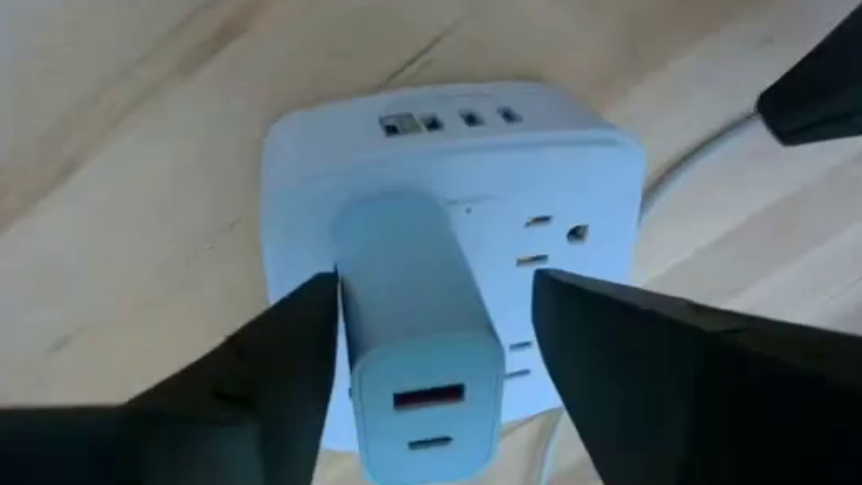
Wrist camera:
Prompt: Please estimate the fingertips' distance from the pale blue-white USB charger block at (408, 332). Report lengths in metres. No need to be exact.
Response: Straight-line range from the fingertips to the pale blue-white USB charger block at (408, 332): 0.02 metres.

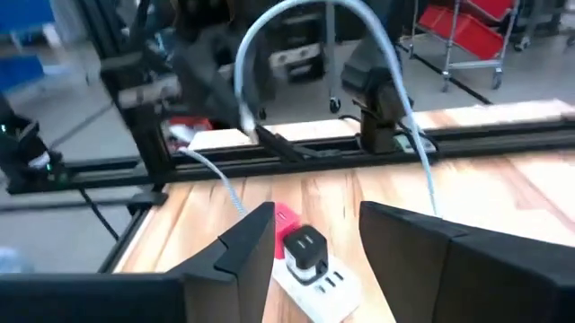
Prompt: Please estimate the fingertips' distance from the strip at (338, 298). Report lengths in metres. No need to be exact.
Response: Straight-line range from the fingertips to the strip at (338, 298): 0.18 metres.

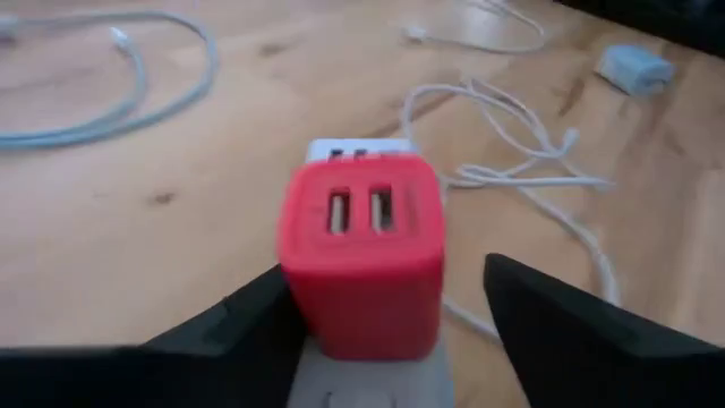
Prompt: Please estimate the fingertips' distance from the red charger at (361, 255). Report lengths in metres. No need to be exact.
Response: Straight-line range from the fingertips to the red charger at (361, 255): 0.04 metres.

